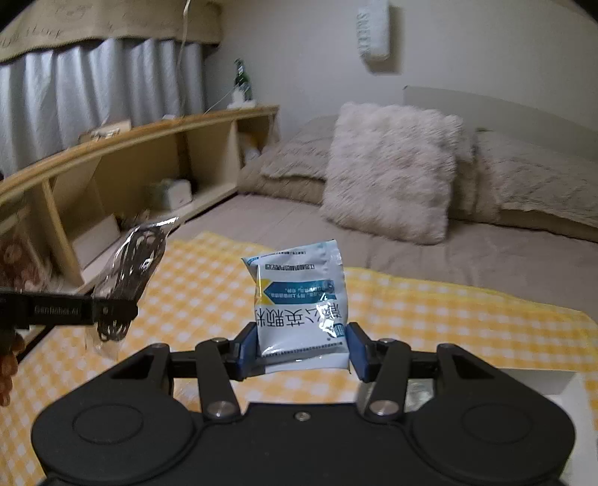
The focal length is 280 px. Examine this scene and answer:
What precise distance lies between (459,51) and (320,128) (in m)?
0.68

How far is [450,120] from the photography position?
60.0 centimetres

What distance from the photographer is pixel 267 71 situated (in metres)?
1.06

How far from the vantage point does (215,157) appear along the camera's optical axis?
983 mm

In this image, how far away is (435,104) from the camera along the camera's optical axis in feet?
2.94

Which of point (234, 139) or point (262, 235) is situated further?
point (234, 139)

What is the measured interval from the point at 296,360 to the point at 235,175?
0.97 meters

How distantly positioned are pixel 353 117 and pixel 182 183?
563 millimetres

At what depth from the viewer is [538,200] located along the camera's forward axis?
602mm

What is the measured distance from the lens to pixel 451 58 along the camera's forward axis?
0.77 metres

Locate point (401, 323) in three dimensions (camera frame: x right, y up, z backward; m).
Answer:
(0.156, -0.104, -0.426)

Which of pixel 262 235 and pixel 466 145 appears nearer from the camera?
pixel 262 235

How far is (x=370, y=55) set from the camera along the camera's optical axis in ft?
2.67

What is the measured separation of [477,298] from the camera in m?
0.44

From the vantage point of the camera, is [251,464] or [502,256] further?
[502,256]

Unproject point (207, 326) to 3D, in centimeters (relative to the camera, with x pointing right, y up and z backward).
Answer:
(-16.3, -11.3, -43.6)

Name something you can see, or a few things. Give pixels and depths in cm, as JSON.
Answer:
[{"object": "white-and-blue foil sachet", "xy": [299, 299], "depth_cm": 13.9}]

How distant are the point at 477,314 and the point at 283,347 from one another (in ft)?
1.39
